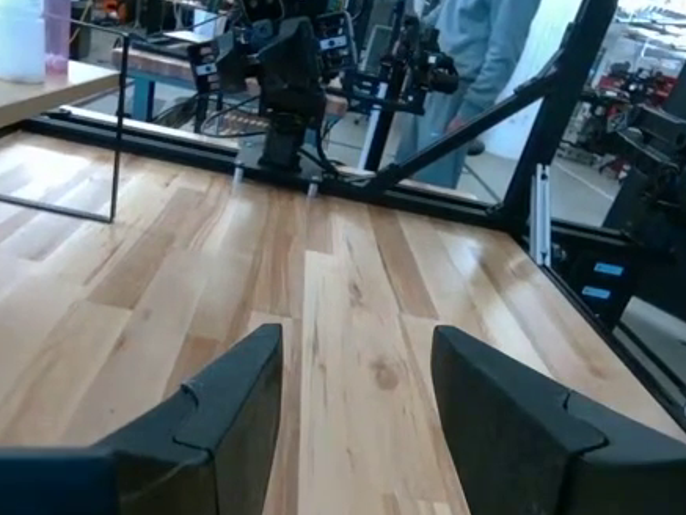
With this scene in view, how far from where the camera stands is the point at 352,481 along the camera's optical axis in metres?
0.293

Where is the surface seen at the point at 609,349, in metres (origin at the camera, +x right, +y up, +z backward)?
(0.268, -0.092, -0.519)

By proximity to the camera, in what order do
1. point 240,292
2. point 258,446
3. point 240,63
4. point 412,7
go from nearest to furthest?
point 258,446 < point 240,292 < point 412,7 < point 240,63

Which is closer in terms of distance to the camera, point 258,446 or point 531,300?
point 258,446

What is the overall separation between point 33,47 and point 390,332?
343 millimetres

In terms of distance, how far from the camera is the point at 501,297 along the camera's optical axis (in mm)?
571

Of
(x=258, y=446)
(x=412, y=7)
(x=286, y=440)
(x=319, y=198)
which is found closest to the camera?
(x=258, y=446)

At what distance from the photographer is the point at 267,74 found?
621 mm

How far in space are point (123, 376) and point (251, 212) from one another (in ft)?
1.063

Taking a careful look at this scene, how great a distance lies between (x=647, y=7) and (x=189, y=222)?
4.805 m

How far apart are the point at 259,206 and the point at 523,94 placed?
0.388m

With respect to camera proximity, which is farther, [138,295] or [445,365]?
[138,295]

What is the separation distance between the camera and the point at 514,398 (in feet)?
0.241

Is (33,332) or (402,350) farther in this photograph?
(402,350)

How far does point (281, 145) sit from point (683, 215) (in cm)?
59.9

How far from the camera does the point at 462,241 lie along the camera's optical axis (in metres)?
0.708

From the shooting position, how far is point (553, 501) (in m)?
0.063

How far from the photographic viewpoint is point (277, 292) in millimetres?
462

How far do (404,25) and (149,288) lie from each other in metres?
0.389

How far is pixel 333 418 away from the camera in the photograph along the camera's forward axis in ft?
1.099

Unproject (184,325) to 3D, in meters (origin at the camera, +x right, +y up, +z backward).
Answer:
(-0.121, -0.052, -0.382)

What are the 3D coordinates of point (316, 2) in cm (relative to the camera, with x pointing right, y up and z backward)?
(-3.2, 29.8, -59.3)

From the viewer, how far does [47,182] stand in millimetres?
551
